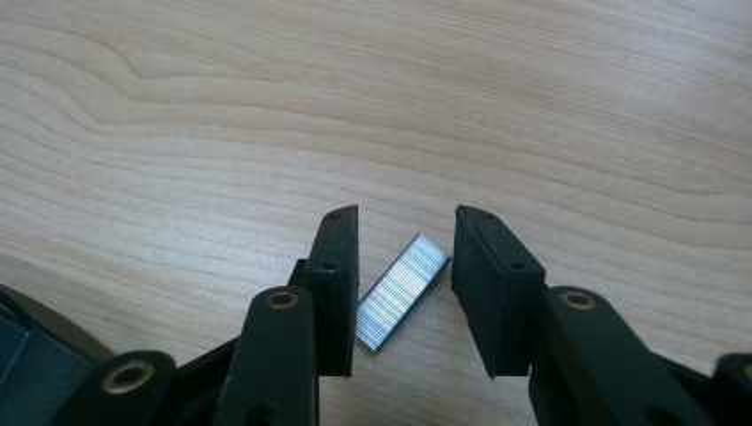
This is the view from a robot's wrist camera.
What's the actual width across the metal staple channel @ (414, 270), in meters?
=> Looks like 0.011 m.
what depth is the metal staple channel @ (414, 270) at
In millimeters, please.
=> Depth: 112 mm.
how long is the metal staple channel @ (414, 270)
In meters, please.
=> I make the metal staple channel @ (414, 270) about 0.033 m.
